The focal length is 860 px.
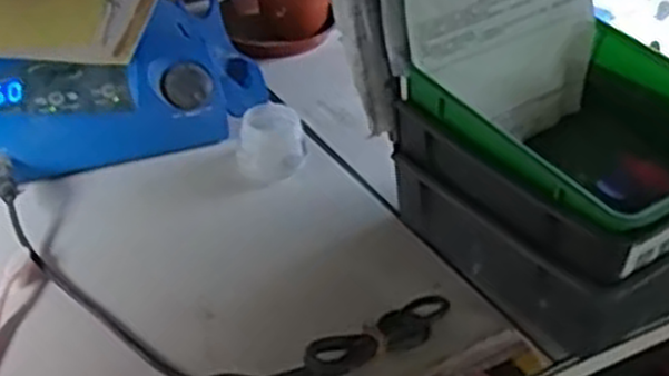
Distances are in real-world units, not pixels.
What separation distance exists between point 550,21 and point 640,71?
67 millimetres

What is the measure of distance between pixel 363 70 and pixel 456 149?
8.7cm

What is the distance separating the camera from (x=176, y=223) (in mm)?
618

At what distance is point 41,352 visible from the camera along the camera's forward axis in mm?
505

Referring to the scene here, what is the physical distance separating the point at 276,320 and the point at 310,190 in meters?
0.139

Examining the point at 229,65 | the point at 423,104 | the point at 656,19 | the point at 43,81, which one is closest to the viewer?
the point at 423,104

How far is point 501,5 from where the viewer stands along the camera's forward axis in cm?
56.5

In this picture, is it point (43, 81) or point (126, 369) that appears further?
point (43, 81)

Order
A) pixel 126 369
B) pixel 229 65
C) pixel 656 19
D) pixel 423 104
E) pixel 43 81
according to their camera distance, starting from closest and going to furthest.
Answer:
pixel 126 369, pixel 423 104, pixel 43 81, pixel 229 65, pixel 656 19

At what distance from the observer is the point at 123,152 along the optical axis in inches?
26.17

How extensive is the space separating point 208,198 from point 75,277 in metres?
0.118

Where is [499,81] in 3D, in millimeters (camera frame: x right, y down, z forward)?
(106, -70, 576)

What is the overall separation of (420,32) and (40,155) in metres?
0.302

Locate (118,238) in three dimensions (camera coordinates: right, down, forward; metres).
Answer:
(-0.153, 0.036, 0.599)

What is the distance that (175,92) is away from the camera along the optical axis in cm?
67.1

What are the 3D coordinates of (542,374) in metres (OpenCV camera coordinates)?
(0.118, 0.106, 0.526)

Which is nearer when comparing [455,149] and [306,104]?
[455,149]

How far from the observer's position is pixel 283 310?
0.548 meters

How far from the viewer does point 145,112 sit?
2.165 feet

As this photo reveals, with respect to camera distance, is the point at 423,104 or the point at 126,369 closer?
the point at 126,369

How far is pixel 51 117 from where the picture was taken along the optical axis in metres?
0.635

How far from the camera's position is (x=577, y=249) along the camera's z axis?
484 millimetres

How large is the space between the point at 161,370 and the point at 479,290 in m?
0.213
